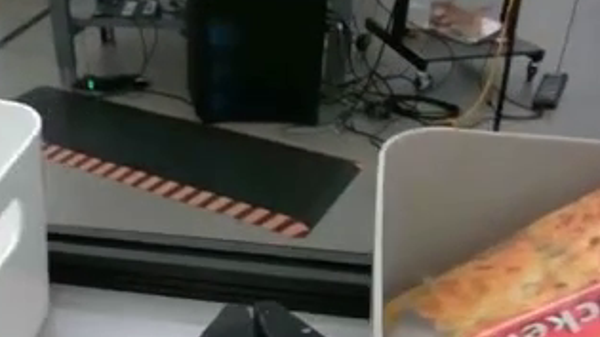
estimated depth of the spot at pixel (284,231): 1737 millimetres
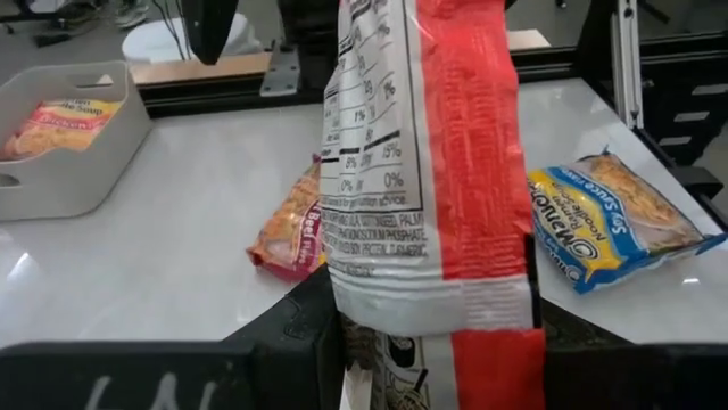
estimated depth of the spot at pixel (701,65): 489 millimetres
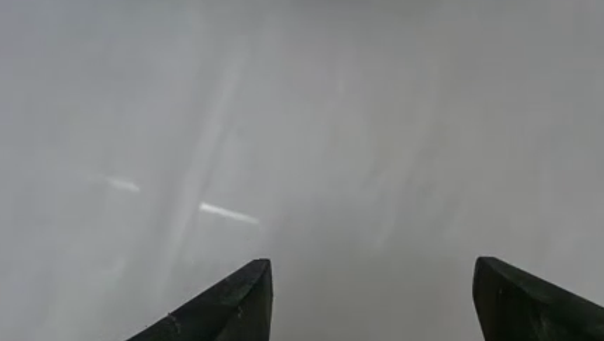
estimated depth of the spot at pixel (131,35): 165 millimetres
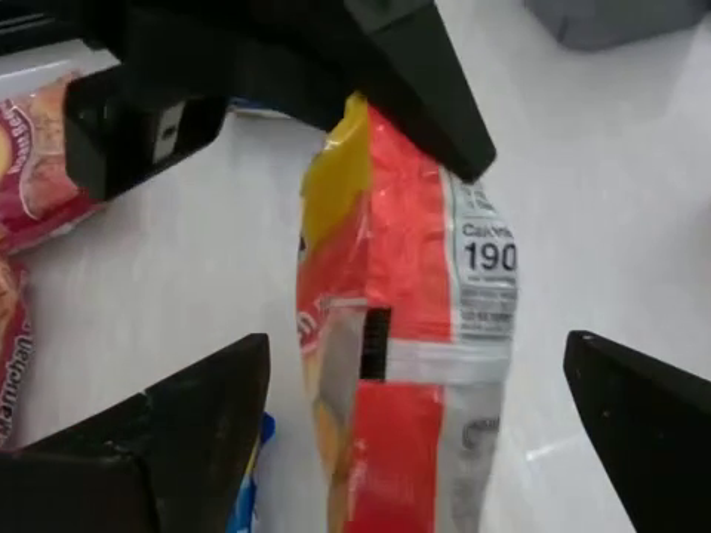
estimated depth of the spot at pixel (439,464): 93 millimetres
